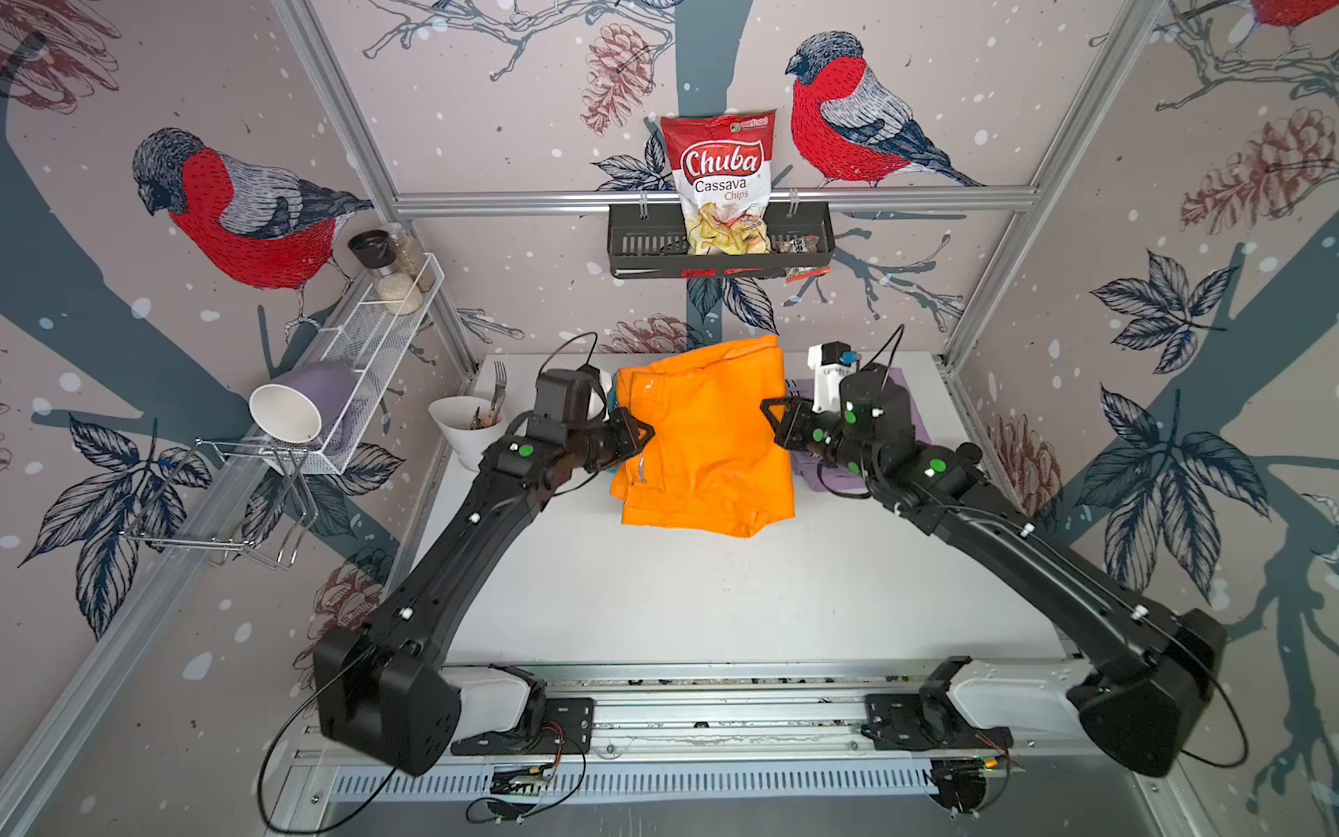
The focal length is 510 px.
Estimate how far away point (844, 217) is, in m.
1.026
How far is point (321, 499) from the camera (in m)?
0.803
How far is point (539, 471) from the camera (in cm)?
53.2
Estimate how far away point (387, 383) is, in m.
0.769
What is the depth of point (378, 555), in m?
0.928
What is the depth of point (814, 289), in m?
1.162
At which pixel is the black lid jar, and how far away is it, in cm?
(378, 258), 79.5 cm
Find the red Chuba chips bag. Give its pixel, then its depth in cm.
(727, 201), 85.4 cm
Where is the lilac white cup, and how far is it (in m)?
(300, 407), 0.619 m
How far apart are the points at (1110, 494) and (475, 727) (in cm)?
97.3
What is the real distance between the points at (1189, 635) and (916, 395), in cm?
78.7
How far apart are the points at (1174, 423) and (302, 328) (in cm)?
127.6
